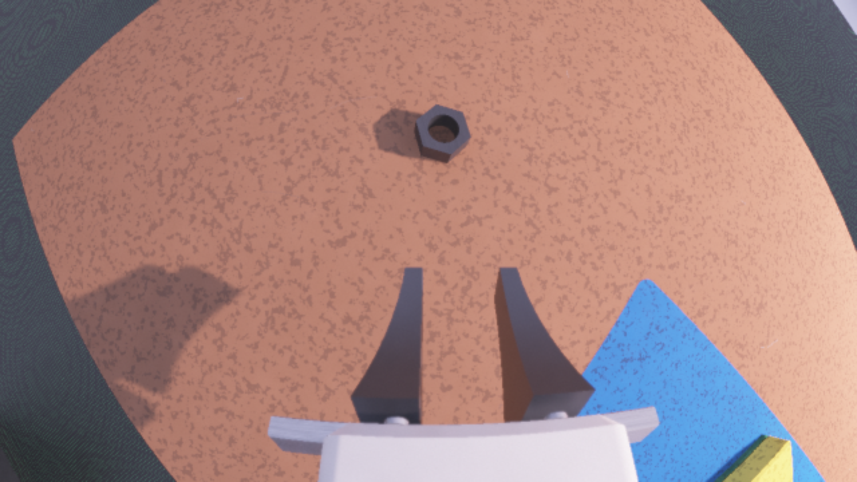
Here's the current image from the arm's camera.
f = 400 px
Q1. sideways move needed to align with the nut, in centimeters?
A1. 0.1 centimeters left

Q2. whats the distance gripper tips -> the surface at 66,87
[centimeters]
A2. 31.0 centimeters

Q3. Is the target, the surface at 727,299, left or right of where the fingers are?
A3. right

